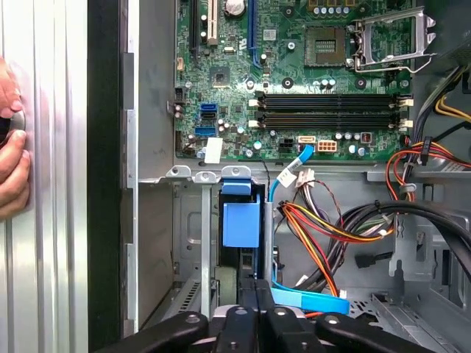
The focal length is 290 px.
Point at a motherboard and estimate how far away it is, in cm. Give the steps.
Position in the image: (268, 82)
Endpoints: (175, 80), (410, 80)
Span in the image = 410 - 175 = 235 px
Real span ≈ 24.3 cm
Depth = focal length × real span / span in the image = 290 × 24.3 / 235 = 30.0 cm
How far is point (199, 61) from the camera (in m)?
0.308
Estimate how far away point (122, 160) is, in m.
0.161
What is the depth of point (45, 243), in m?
0.346
